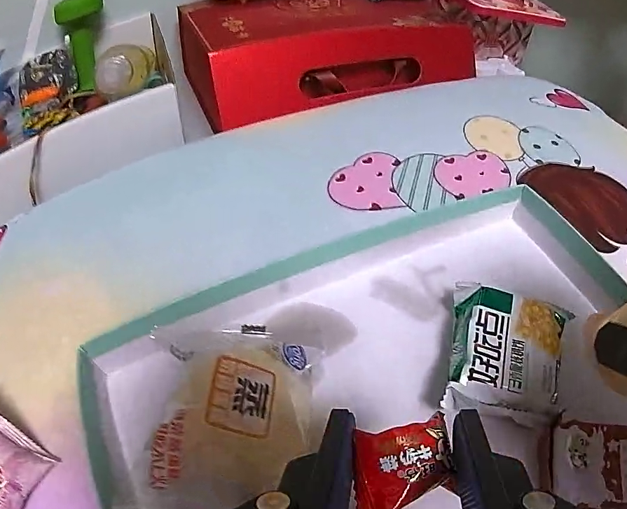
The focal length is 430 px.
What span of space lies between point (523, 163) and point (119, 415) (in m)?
0.337

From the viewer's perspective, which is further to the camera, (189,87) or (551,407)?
(189,87)

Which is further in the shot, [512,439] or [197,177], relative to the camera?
[197,177]

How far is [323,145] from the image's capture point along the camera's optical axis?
0.346m

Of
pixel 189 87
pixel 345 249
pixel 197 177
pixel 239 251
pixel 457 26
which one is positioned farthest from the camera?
pixel 189 87

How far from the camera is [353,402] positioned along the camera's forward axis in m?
0.199

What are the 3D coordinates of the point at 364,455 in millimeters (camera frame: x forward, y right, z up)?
(106, 12, -54)

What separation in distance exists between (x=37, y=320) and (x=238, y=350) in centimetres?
16.8

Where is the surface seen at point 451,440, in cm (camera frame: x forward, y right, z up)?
(11.3, 3.9, -5.4)

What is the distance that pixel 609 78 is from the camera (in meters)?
1.042

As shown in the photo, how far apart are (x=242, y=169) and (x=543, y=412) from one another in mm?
266

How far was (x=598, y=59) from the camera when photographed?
0.973m

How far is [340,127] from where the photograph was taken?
0.364 m

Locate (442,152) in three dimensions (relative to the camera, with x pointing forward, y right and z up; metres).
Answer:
(0.334, 0.102, 0.085)

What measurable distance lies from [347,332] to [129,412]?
0.124 meters

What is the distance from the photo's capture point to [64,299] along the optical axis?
0.818 feet

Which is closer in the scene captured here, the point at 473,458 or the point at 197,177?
the point at 473,458

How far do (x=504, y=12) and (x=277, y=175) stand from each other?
0.416 metres

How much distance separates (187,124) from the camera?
0.486 m

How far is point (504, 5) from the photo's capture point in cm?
49.0

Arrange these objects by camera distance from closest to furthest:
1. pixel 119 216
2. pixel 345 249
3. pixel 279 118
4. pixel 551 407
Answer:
pixel 551 407
pixel 345 249
pixel 119 216
pixel 279 118

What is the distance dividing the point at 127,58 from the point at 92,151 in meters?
0.123

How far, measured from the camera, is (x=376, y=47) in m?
0.449
